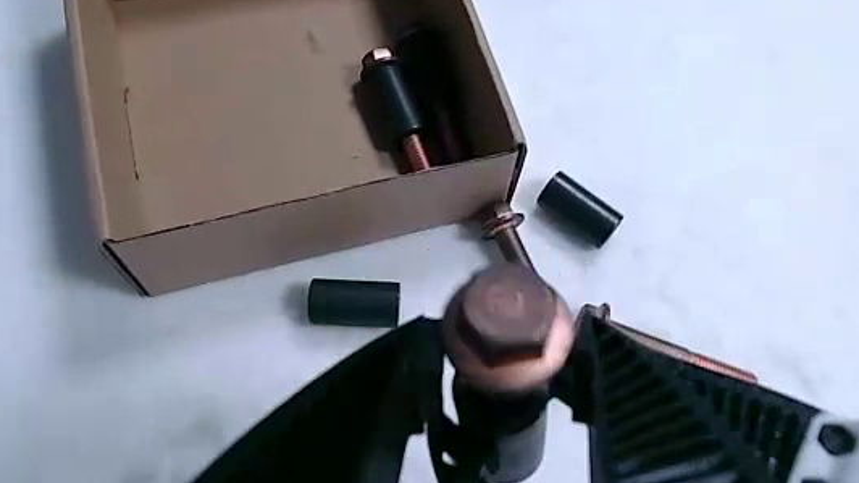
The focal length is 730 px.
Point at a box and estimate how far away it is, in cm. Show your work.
Pixel: (288, 241)
Opposite edges: (81, 112), (478, 23)
Apparent span = sqrt((478 - 81)^2 + (112 - 23)^2) = 407 px
Actual span ≈ 15.2 cm
Depth = focal length * actual span / apparent span = 730 * 15.2 / 407 = 27.3 cm
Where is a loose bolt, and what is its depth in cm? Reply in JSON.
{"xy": [502, 225], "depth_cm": 30.2}
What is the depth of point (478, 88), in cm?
30.3
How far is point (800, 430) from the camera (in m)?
0.122
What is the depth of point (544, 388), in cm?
12.0
